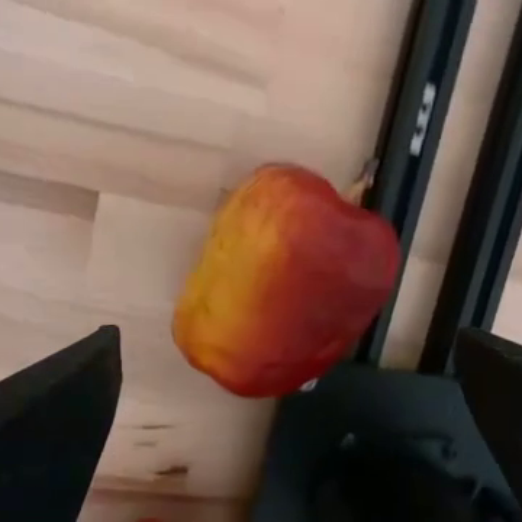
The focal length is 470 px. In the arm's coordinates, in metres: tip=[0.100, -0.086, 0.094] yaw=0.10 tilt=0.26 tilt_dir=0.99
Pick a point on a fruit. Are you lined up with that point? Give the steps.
Fruit: pixel (289, 287)
Where the gripper would land: (265, 300)
Offset right in the image ≈ 0.007 m
Offset up in the image ≈ 0.004 m
Image right, in the arm's axes = (cos(yaw), sin(yaw)) = (cos(0.10), sin(0.10)) = (0.995, 0.100)
Image up, in the arm's axes = (-sin(yaw), cos(yaw)) = (-0.100, 0.995)
Move = offset right × image right + offset up × image up = 0.007 × (0.995, 0.100) + 0.004 × (-0.100, 0.995) = (0.007, 0.005) m
Goal = tip + move = (0.100, -0.086) + (0.007, 0.005) = (0.107, -0.081) m
Distance to move = √(0.007² + 0.005²) = 0.009 m
Lined up (within 0.02 m)? 0.009 < 0.02, so yes
